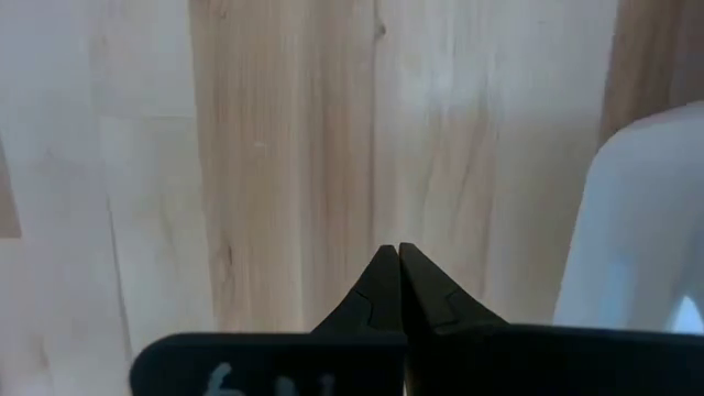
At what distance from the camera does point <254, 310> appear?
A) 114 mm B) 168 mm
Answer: B)
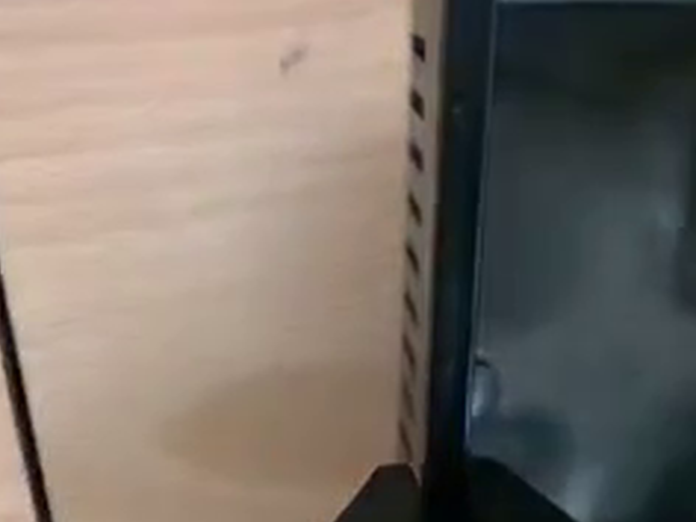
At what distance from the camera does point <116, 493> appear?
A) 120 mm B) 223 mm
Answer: B)
